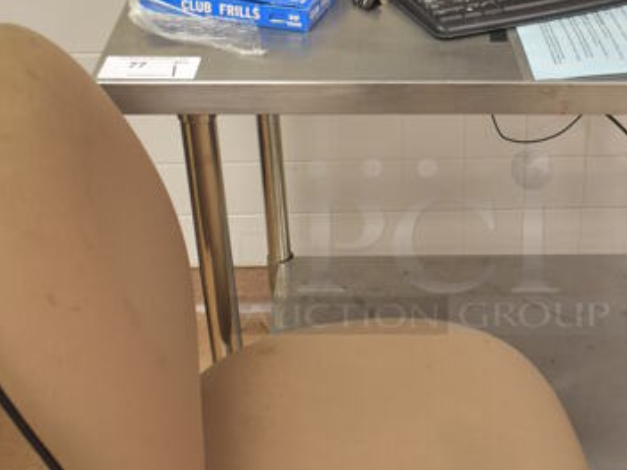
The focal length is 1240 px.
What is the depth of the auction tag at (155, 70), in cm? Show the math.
Edges: (98, 71), (197, 71)
Physical size ≈ 10.6 cm
Size in pixels = 197 − 98 = 99 px
Depth = focal length × physical size / size in pixels = 1240 × 10.6 / 99 = 132.8 cm
